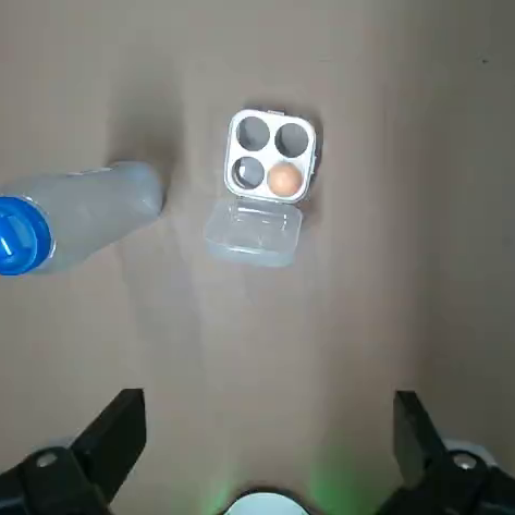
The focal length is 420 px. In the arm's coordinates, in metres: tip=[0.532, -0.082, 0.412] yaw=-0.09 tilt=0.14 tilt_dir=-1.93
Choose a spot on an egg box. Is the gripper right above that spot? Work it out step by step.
Egg box: pixel (253, 229)
Where the gripper would land: (305, 216)
Gap right in the picture ~ -0.056 m
Gap up in the picture ~ 0.000 m
Picture right, in the arm's axes = (cos(yaw), sin(yaw)) = (cos(-0.09), sin(-0.09)) = (0.996, -0.090)
Picture up, in the arm's axes = (-sin(yaw), cos(yaw)) = (0.090, 0.996)
Move = gap right * picture right + gap up * picture up = -0.056 * (0.996, -0.090) + 0.000 * (0.090, 0.996) = (-0.056, 0.005) m
Goal = tip + move = (0.532, -0.082) + (-0.056, 0.005) = (0.476, -0.077) m
Length of the move = sqrt((-0.056)**2 + 0.005**2) = 0.056 m
Lined up (within 0.02 m)? 0.056 >= 0.02, so no
